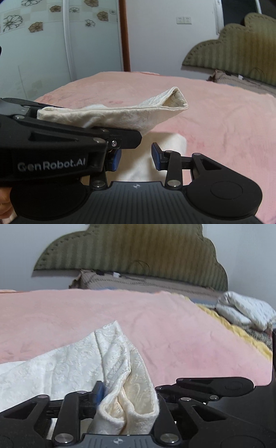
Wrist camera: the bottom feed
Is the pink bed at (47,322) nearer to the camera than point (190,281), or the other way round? The pink bed at (47,322)
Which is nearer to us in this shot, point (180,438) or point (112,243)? Point (180,438)
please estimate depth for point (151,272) 153 centimetres
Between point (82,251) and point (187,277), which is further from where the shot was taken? Point (187,277)
